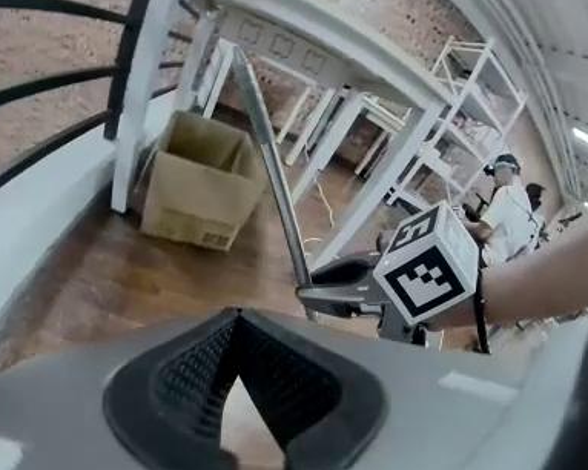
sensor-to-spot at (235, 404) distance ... 46.8 cm.
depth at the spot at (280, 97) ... 204.4 cm.
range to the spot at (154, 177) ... 48.0 cm.
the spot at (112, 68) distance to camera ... 47.9 cm.
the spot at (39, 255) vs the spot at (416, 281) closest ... The spot at (416, 281).
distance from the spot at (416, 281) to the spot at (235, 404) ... 49.4 cm.
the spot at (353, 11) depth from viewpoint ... 161.5 cm.
